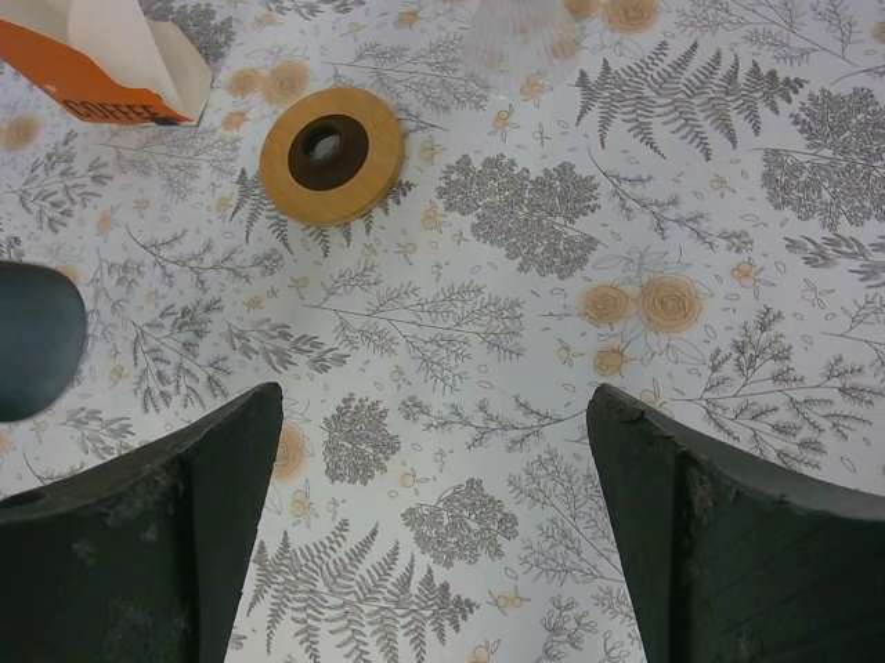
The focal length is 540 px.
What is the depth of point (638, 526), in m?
0.113
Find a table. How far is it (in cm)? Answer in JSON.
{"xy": [690, 167], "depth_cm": 37.8}
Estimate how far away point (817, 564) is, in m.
0.060
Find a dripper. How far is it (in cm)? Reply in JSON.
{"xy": [332, 155], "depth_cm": 42.5}
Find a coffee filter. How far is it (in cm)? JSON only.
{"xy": [519, 35], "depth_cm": 43.3}
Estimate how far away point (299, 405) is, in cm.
39.5
